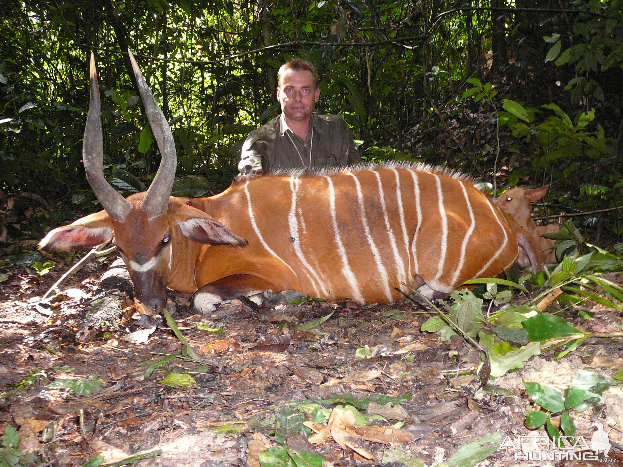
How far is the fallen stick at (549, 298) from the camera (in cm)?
248.2
